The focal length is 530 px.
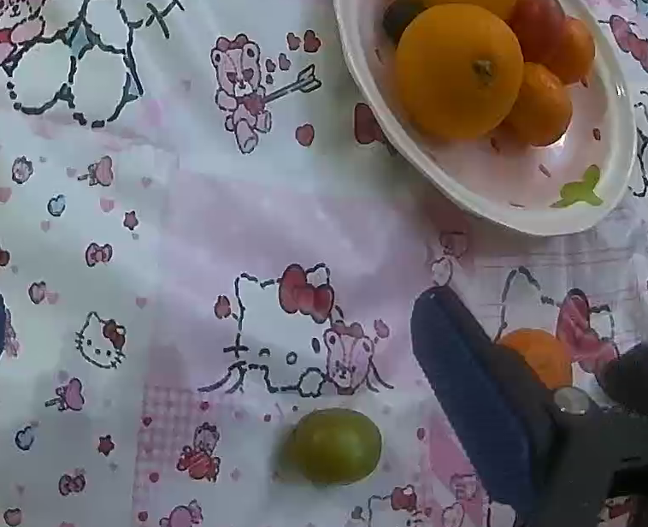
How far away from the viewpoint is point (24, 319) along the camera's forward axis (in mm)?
157

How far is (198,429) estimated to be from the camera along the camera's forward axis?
6.95 inches

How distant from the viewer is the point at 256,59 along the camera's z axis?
0.22m

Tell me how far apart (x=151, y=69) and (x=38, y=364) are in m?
0.12

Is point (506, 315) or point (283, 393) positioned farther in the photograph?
point (506, 315)

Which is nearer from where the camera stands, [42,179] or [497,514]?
[42,179]

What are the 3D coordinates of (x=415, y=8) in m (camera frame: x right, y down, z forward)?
(0.051, -0.124, 0.240)

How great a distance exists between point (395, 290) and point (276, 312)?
56 millimetres

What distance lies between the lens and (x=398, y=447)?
208 millimetres

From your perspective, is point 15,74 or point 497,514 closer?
point 15,74

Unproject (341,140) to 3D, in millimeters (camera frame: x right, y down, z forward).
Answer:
(8, -53, 228)

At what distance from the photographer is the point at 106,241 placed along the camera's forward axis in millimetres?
172

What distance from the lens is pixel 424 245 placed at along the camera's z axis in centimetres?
23.6

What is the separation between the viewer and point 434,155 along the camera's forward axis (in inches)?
9.38

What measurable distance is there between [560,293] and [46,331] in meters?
0.23

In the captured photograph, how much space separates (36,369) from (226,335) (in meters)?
0.07

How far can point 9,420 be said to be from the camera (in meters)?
0.15

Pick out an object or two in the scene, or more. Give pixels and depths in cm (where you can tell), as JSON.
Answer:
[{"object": "plate", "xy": [593, 194], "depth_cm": 25.3}, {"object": "green fruit", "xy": [332, 447], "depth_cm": 17.8}, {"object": "bedspread", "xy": [76, 194], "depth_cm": 17.0}, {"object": "loose orange", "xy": [538, 354]}]
